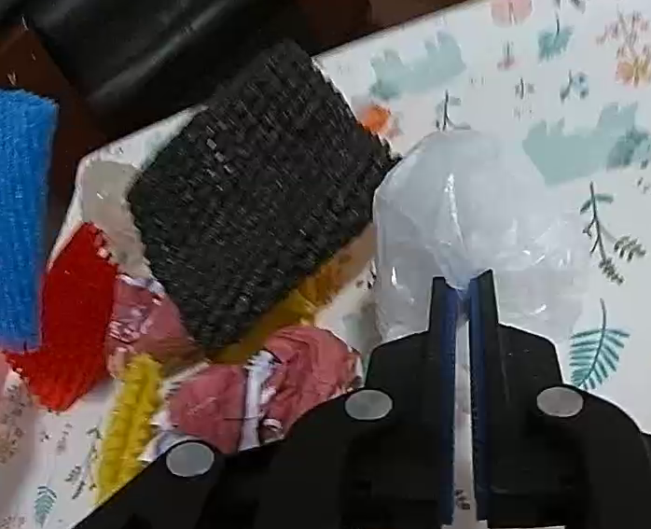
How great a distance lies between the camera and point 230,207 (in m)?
0.202

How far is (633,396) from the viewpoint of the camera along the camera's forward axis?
15.2 centimetres

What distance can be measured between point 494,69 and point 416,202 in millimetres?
176

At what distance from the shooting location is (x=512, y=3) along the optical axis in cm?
27.8

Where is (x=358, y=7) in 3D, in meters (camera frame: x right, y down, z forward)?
(0.070, -0.656, 1.379)

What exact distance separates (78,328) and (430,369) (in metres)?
0.239

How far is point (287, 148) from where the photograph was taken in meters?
0.202

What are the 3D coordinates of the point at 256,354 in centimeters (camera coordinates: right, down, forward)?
(-2.5, 3.2, 20.1)

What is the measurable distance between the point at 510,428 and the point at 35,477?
0.287m

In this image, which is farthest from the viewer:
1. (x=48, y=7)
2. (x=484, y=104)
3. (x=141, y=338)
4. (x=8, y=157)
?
(x=48, y=7)

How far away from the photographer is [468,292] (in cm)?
11.7

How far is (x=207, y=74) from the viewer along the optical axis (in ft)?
4.042

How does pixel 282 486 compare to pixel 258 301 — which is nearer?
pixel 282 486

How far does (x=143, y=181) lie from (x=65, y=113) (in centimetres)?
106.0

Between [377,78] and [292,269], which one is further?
[377,78]

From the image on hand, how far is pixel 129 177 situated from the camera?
0.324 metres

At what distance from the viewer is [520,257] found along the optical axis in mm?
121

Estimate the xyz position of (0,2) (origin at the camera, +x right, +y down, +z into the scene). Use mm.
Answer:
(-986, -664, 1345)

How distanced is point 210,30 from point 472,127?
3.560 ft

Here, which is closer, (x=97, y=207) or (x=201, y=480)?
(x=201, y=480)

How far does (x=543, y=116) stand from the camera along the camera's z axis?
0.233 metres

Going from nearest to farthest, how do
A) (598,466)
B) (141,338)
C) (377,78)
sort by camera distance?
(598,466)
(141,338)
(377,78)

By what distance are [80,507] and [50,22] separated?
148.7cm
